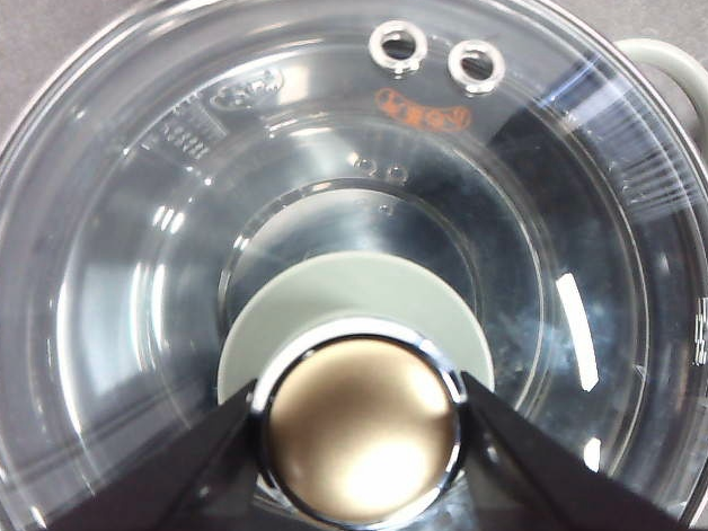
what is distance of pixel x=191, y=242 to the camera Approx. 10 inches
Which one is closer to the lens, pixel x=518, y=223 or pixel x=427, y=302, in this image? Pixel x=427, y=302
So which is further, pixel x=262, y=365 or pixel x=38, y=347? Pixel x=38, y=347
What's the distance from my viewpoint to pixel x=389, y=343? Approx. 4 inches
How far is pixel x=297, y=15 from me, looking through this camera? Approx. 6 inches
